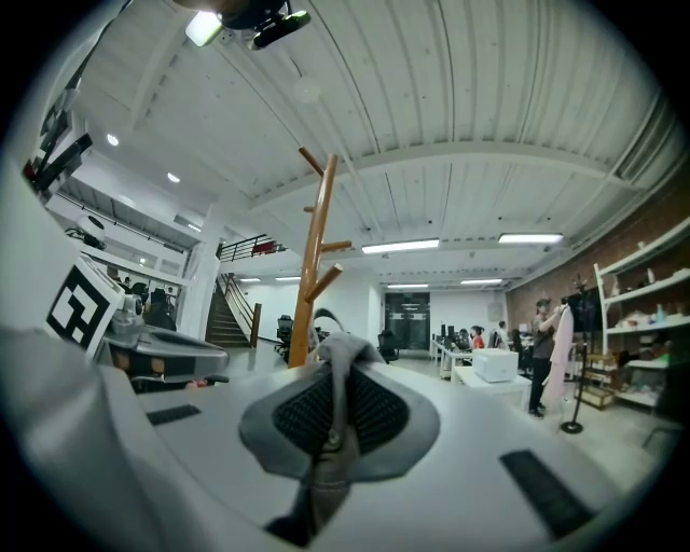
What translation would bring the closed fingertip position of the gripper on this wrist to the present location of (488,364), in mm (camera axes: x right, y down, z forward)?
(1248, 715, 936)

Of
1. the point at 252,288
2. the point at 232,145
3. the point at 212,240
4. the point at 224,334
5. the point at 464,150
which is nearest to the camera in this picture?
the point at 464,150

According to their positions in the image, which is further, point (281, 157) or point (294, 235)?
point (294, 235)

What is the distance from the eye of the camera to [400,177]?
1.610 metres

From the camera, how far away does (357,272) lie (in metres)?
4.586

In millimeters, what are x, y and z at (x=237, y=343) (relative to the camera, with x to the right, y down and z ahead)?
(-2855, 1735, 3610)

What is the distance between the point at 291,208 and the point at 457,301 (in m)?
5.153

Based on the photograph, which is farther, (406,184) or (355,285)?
(355,285)

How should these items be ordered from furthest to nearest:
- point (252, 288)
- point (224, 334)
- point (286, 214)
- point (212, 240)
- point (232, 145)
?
point (252, 288)
point (224, 334)
point (286, 214)
point (212, 240)
point (232, 145)

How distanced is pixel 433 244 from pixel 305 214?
198.3 centimetres

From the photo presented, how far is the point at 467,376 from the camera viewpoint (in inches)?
49.93

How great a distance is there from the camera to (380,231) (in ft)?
7.535

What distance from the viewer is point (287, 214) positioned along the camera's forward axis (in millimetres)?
2403

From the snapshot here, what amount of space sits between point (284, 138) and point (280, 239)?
5.711 ft

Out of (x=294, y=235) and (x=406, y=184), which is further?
(x=294, y=235)

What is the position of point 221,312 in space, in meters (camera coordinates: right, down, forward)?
(-3.449, 0.963, 3.772)

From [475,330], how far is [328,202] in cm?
371.1

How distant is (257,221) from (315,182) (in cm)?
127.5

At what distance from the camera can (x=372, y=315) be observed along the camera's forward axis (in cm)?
439.0

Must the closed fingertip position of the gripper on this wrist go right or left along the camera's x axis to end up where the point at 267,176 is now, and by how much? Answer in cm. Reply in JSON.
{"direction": "left", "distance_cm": 95.6}

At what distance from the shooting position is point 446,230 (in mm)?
2436

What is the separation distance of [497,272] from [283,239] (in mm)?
5504

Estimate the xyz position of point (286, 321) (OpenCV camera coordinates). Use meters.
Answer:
(-1.771, 1.308, 4.491)

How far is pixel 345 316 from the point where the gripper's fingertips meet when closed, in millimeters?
4411

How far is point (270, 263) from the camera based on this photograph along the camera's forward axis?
4299 mm

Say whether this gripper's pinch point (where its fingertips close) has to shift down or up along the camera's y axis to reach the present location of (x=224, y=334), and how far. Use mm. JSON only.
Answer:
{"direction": "down", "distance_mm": 1401}

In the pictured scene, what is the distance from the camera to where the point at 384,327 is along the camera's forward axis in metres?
5.217
